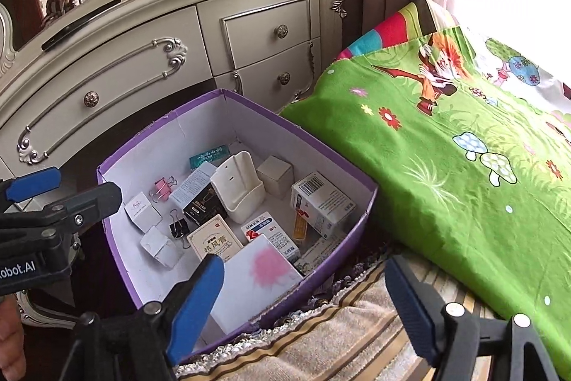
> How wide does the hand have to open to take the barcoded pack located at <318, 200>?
about 71 mm
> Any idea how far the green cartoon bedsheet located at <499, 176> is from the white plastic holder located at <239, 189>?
about 334 mm
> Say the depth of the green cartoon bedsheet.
about 242 mm
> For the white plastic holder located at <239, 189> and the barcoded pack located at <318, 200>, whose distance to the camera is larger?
the white plastic holder
